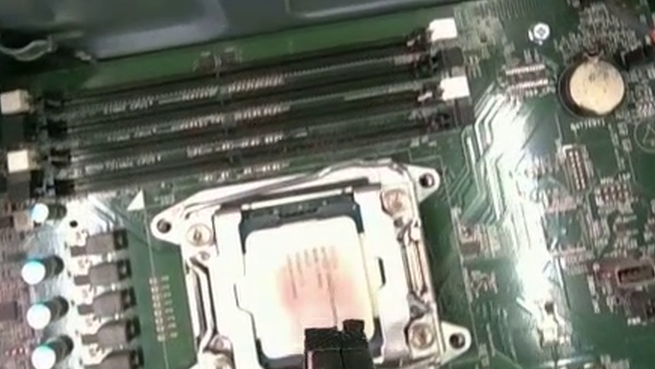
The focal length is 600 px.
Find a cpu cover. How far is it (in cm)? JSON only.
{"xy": [204, 271], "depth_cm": 20.4}
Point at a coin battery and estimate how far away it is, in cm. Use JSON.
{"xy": [592, 88], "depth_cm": 21.3}
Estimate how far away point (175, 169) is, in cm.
21.2
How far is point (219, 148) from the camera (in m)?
0.214
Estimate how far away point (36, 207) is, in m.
0.204
